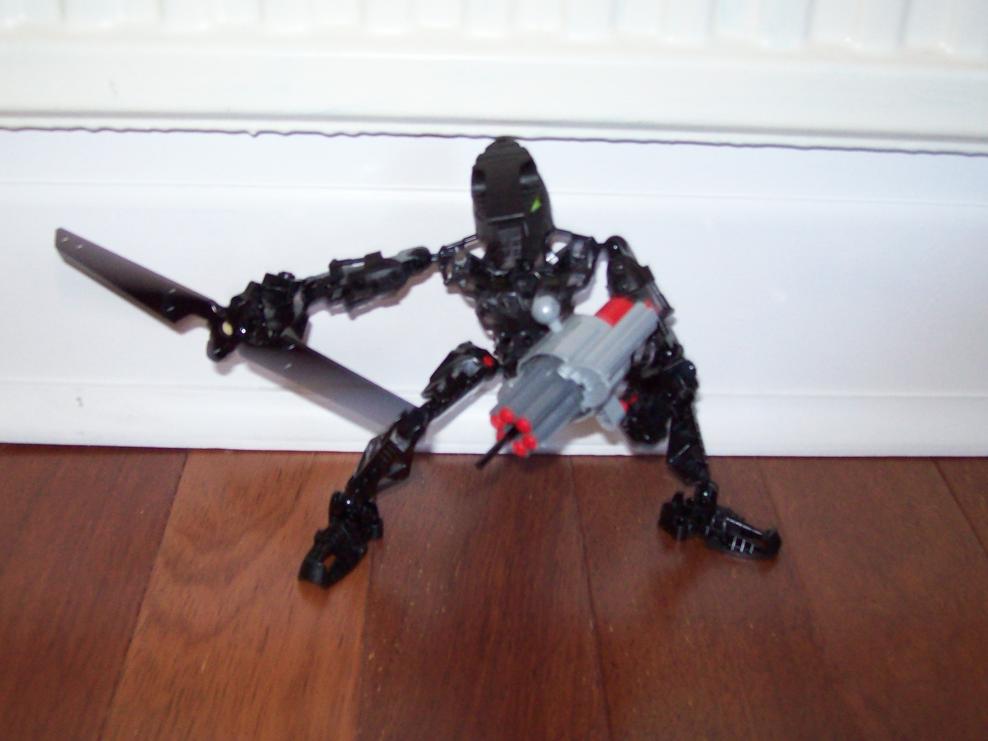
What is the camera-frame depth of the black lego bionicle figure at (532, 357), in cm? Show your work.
Edge pixels: (59, 234), (777, 547)
Real size across the line of sight ≈ 30.6 cm
Size in pixels = √((777 - 59)² + (547 - 234)²) = 783 px
Focal length ≈ 1210 px
Distance = focal length × real size / size in pixels = 1210 × 30.6 / 783 = 47.3 cm
